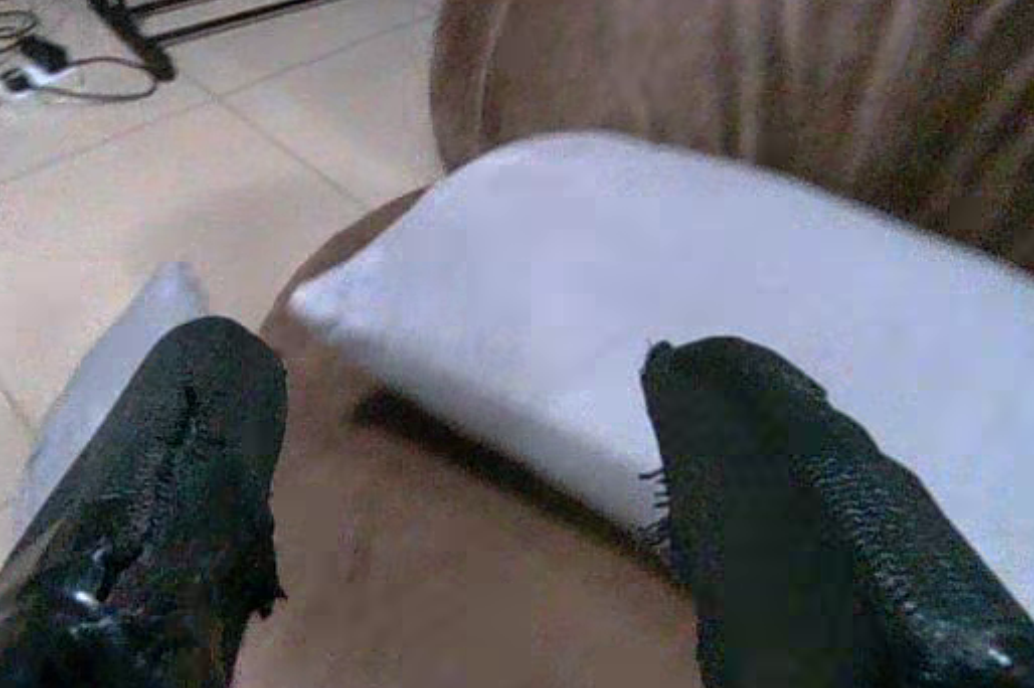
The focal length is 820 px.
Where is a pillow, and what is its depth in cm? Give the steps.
Position in the image: (171, 298)
Endpoints: (22, 482), (192, 276)
Apparent size = √((192 − 22)² + (482 − 276)²) = 267 px
True size ≈ 17.8 cm
Depth = focal length × true size / apparent size = 820 × 17.8 / 267 = 54.7 cm
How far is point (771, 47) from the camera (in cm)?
54.5
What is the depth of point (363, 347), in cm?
39.7
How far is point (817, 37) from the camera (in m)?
0.536
